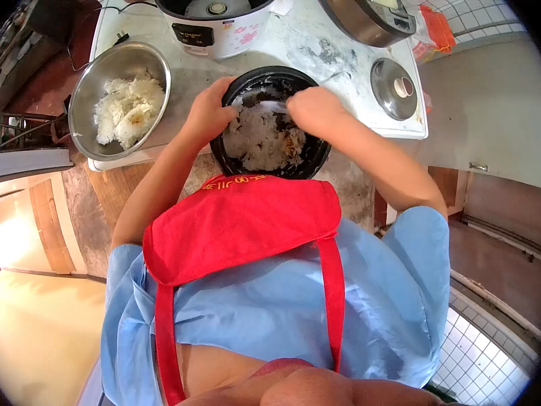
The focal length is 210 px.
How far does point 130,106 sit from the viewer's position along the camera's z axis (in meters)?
0.357

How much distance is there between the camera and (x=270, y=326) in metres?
0.136

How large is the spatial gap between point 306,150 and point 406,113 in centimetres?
39.6

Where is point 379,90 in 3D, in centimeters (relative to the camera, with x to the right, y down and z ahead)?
(31.7, -32.5, 47.3)

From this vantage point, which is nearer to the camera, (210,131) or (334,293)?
(334,293)

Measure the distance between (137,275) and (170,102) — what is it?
39.3 cm

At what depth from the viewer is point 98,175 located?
106.6 centimetres

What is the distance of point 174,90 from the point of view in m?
0.399

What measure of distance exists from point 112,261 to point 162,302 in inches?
5.60

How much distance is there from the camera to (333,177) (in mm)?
1397

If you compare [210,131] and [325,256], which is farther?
[210,131]

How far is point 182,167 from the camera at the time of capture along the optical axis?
0.959 ft

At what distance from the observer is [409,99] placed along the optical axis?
48.4cm

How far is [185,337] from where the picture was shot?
0.457ft

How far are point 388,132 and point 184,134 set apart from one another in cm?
55.9

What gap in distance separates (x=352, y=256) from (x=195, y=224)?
17.2 centimetres

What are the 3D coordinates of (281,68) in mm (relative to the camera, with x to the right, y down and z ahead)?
(22, -230, 301)

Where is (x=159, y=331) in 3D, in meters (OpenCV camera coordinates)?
(-0.095, 0.112, 0.135)

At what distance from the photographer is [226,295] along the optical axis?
168 mm

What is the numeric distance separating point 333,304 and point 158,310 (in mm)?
152
